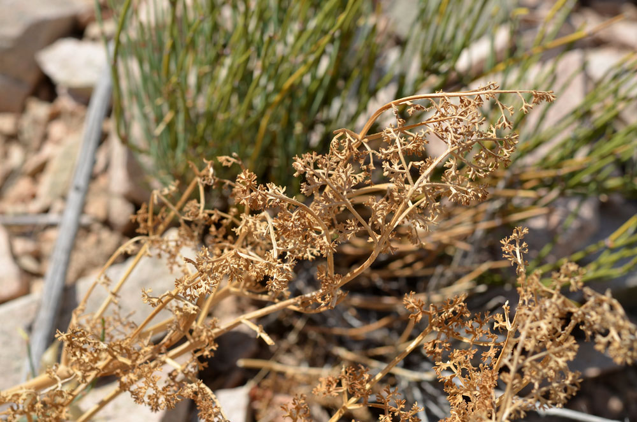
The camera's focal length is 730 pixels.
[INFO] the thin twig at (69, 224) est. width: 1 centimetre.
